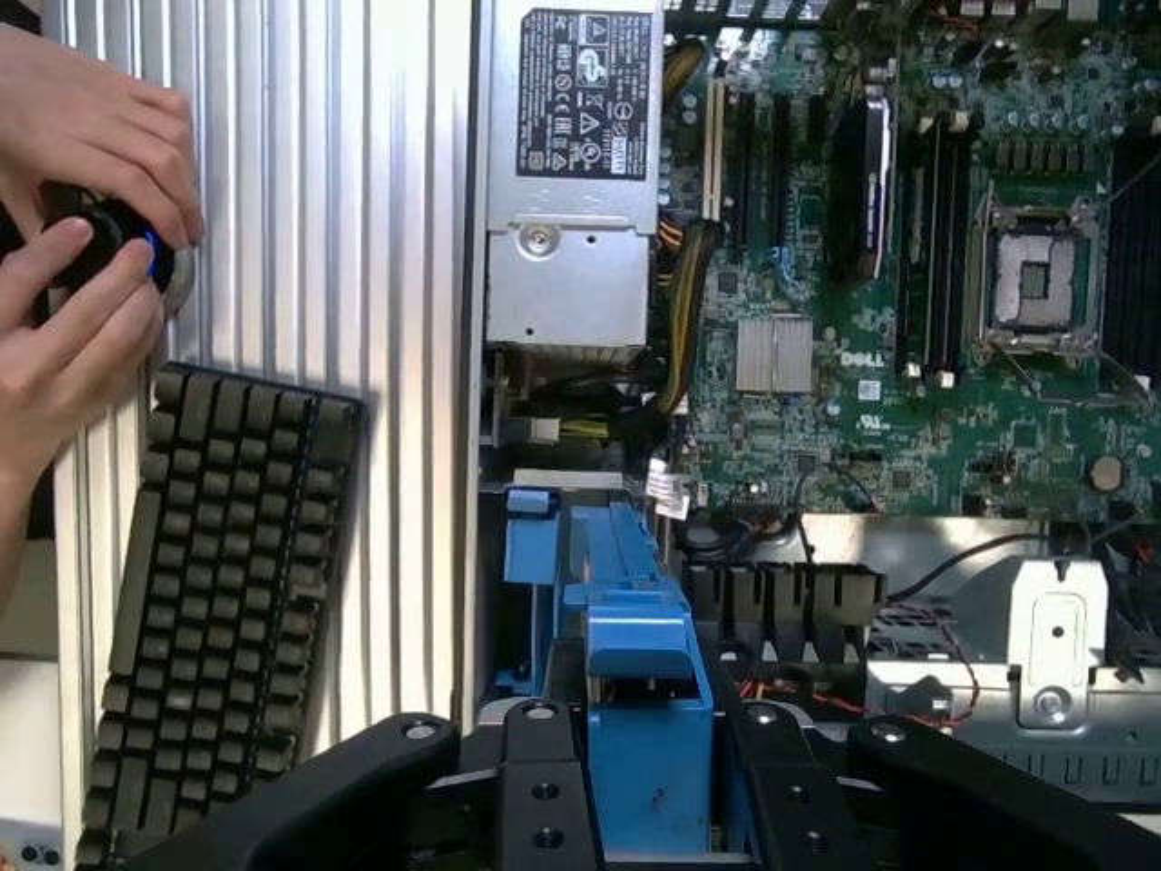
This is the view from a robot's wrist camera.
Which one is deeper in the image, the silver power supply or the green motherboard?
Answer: The green motherboard is the farther one.
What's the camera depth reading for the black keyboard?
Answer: 424 mm from the camera.
